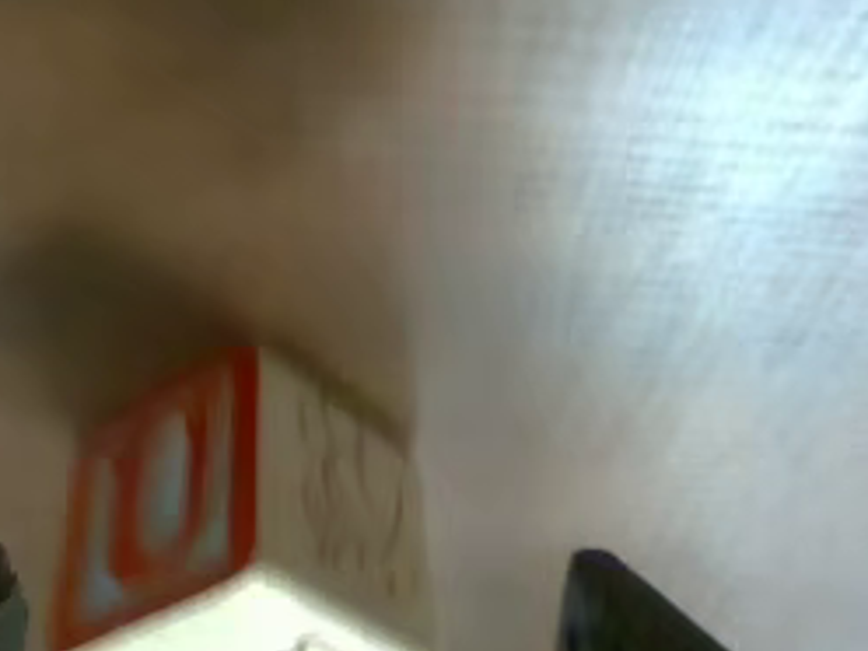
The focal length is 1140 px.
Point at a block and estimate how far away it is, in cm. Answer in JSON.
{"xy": [239, 617], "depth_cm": 10.4}
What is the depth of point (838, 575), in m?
0.160
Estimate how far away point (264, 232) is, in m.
0.115
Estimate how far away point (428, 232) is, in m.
0.115
